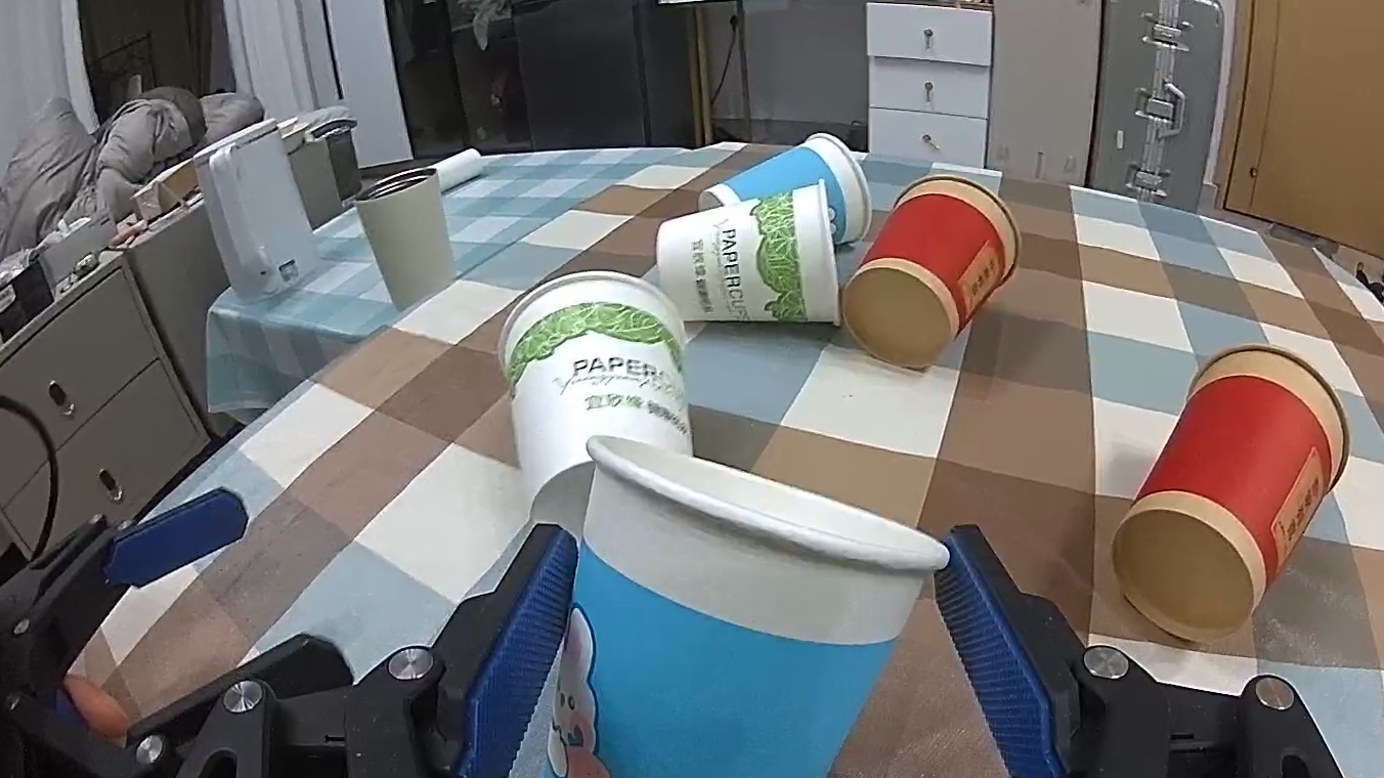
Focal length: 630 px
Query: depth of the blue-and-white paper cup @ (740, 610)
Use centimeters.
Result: Approx. 8.4 centimeters
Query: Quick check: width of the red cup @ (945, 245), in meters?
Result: Approx. 0.057 meters
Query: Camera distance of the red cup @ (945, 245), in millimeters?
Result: Approx. 271 millimeters
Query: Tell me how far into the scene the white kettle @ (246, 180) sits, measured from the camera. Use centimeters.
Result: Approx. 55.5 centimeters
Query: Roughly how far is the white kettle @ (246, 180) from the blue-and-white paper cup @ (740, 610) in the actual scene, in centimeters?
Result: Approx. 83.3 centimeters
